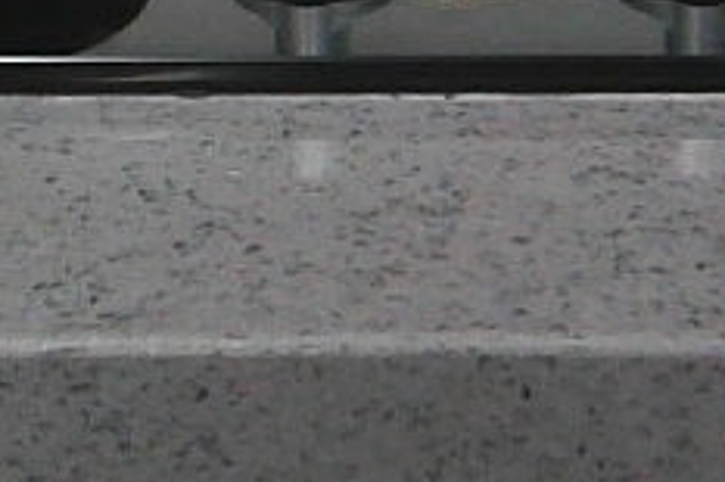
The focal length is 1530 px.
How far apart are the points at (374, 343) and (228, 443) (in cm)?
2.9
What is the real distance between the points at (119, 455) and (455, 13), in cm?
63.4
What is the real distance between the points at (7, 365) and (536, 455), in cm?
8.2
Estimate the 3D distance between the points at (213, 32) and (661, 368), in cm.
66.3
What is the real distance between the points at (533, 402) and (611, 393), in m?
0.012
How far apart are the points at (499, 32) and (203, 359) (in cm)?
63.9
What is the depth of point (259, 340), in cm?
23.3
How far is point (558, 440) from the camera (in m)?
0.237
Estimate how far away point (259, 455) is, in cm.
23.9
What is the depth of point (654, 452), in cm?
23.8
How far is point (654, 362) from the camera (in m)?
0.232
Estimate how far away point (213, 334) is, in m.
0.233
